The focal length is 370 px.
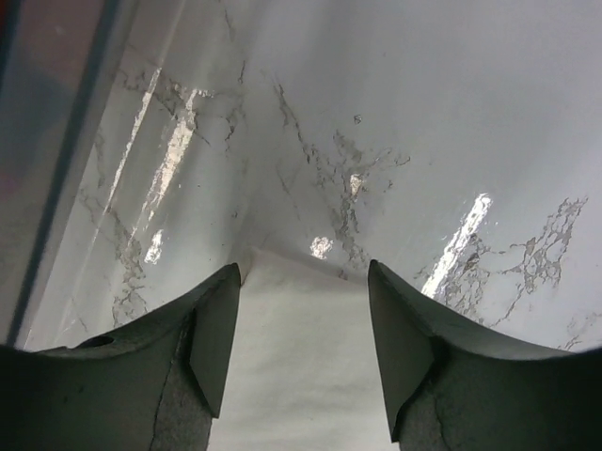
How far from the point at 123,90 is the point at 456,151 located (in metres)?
0.130

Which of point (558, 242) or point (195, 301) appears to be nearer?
point (195, 301)

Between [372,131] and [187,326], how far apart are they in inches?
3.94

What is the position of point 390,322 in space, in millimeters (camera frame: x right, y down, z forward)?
(25, 29, 110)

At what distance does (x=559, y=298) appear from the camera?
0.190 meters

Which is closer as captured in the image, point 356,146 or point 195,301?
point 195,301

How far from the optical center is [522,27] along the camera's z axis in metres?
0.133

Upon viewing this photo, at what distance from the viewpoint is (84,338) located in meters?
0.173

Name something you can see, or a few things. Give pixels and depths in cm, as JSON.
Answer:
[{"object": "glossy table", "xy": [471, 225], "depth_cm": 16.7}]

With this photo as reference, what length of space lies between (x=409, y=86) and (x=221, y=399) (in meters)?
0.129

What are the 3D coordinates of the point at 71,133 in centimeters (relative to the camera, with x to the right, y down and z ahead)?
(-8.6, -3.4, 13.4)

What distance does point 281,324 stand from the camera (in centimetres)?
18.0

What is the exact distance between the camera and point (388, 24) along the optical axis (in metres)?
0.129

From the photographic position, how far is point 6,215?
0.473 ft

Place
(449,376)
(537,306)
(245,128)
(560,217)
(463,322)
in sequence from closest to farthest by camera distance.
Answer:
(449,376), (463,322), (245,128), (560,217), (537,306)

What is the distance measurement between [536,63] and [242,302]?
0.514ft

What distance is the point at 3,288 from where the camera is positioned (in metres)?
0.158

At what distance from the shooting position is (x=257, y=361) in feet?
0.617
